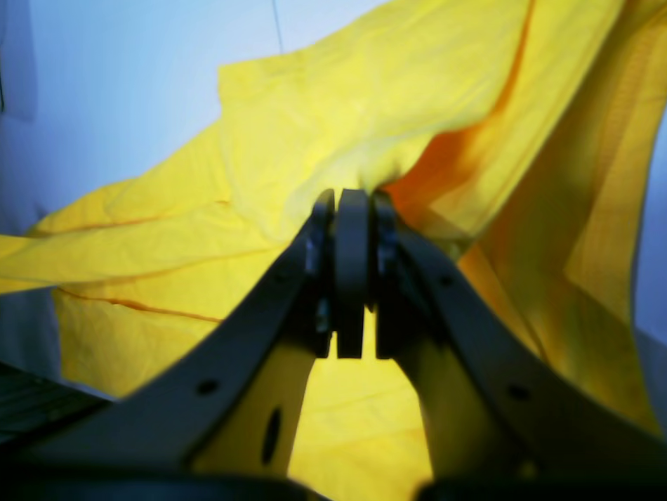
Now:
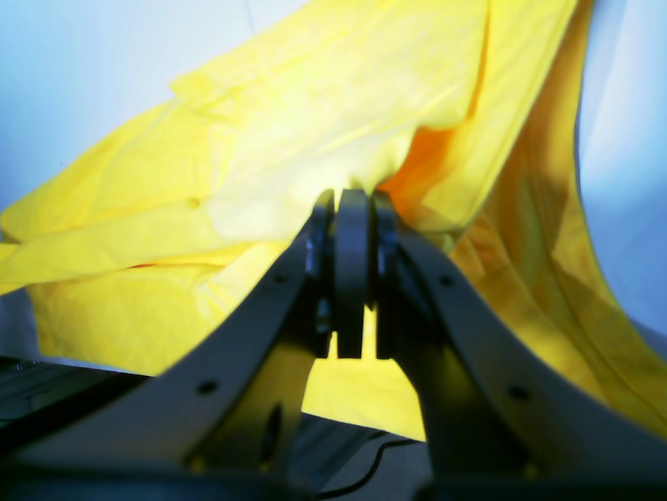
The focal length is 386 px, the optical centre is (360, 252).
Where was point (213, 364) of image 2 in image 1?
on the gripper
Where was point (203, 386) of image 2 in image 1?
on the gripper
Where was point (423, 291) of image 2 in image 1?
on the gripper
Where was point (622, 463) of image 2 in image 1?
on the gripper
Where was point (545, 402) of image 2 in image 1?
on the gripper
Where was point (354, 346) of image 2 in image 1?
on the gripper
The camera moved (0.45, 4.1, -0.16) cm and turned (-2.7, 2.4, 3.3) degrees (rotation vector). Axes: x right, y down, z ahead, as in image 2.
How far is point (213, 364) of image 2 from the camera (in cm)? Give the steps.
Same point in image 1: it moves with the camera, so can't triangulate
Depth ≈ 6.3 cm
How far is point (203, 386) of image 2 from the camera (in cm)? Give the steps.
Same point in image 1: it moves with the camera, so can't triangulate
Depth ≈ 5.9 cm
